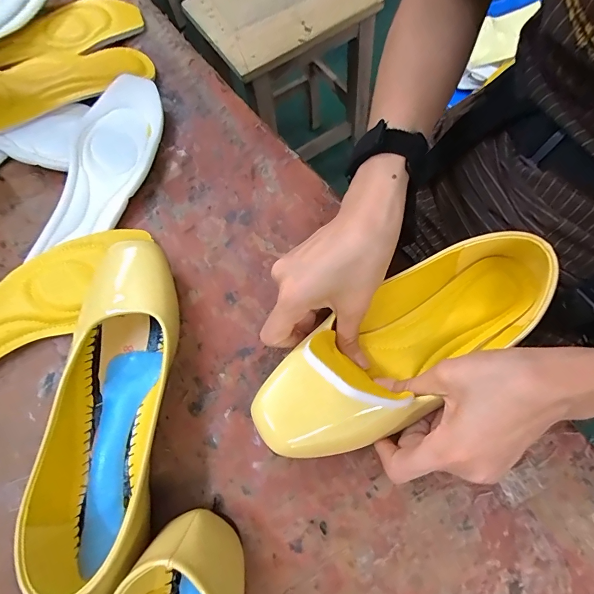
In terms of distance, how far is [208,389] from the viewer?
0.975 feet

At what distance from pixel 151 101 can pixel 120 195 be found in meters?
0.11

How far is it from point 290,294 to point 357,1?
74.3 centimetres

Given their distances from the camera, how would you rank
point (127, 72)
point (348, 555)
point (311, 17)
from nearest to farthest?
point (348, 555), point (127, 72), point (311, 17)

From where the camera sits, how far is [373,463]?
0.901ft

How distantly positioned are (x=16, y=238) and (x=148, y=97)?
0.19 meters

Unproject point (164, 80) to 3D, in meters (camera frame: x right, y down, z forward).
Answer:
(-0.144, -0.234, 0.410)

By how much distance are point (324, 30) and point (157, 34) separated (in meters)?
0.40

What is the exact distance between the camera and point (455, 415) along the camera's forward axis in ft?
0.76

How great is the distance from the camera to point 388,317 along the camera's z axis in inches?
11.87

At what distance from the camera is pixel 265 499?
26.9 centimetres

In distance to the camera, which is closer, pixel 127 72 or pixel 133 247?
pixel 133 247

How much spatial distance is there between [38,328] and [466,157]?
417 mm

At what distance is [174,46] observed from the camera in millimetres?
428

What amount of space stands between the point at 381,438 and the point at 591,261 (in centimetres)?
24.6

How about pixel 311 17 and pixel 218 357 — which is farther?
pixel 311 17

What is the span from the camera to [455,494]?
0.876ft

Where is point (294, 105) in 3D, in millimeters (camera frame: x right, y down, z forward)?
(-7, -601, 1191)

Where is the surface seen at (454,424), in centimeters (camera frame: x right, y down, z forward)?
(9.8, 7.9, 22.8)

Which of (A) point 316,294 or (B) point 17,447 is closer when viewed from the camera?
(A) point 316,294

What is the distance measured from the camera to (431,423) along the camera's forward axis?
0.890 feet

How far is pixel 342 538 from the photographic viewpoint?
259 millimetres

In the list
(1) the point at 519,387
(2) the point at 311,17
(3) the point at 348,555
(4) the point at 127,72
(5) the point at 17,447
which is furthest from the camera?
(2) the point at 311,17
